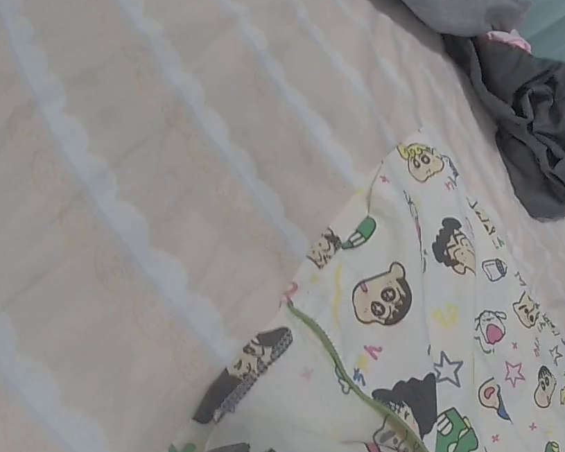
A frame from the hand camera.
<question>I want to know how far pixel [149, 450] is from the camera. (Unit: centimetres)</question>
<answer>14.7 cm, roughly.</answer>
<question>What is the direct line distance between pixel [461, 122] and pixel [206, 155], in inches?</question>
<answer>It's about 13.3 in.</answer>
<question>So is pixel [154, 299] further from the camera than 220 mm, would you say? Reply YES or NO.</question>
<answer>NO.</answer>
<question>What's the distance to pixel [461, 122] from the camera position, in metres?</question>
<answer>It's roughly 0.413 m from the lens.</answer>
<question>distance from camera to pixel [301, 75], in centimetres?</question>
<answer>That's 29.0 cm.</answer>
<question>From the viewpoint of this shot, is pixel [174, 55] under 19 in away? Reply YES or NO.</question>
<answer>YES.</answer>
